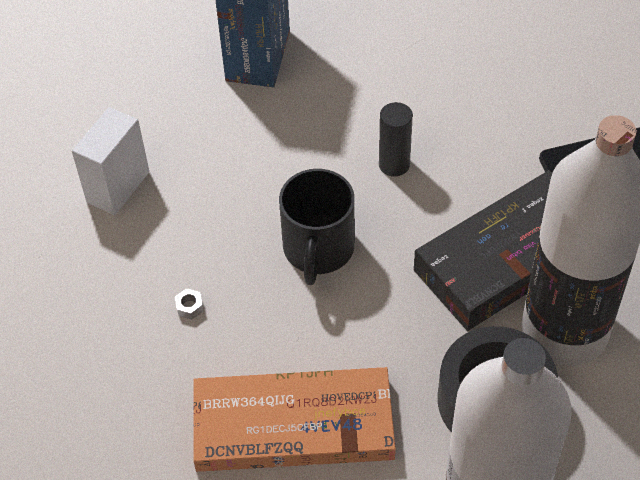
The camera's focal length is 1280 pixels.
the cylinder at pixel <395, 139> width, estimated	0.03 metres
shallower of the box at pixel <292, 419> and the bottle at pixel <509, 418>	the bottle
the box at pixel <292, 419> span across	0.09 metres
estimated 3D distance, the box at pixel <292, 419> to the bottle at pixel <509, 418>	0.32 metres
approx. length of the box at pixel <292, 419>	0.19 metres
